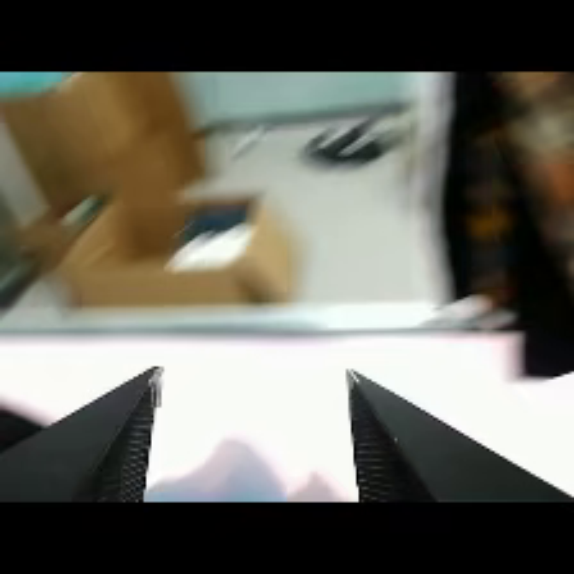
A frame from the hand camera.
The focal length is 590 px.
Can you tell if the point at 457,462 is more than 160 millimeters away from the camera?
Nope
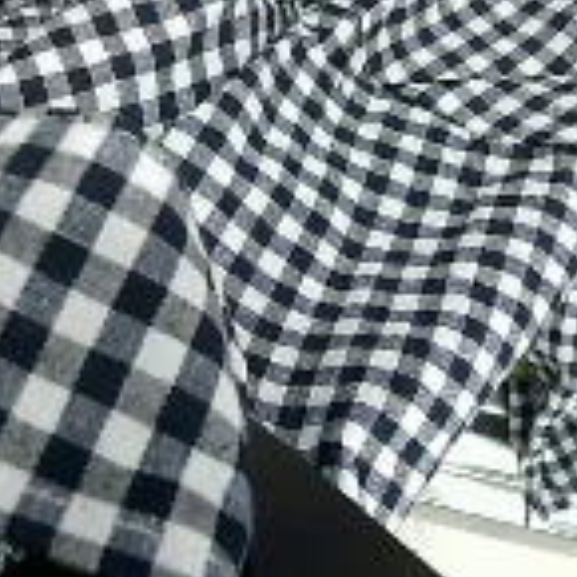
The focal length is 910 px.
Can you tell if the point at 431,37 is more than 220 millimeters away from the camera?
Yep
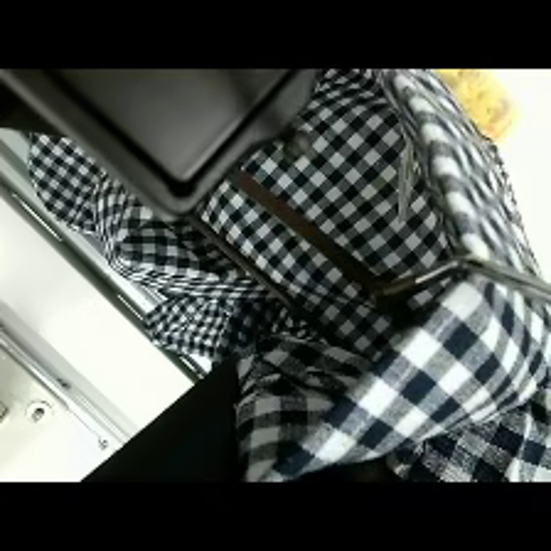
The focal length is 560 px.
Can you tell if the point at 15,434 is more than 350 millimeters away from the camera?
Yep
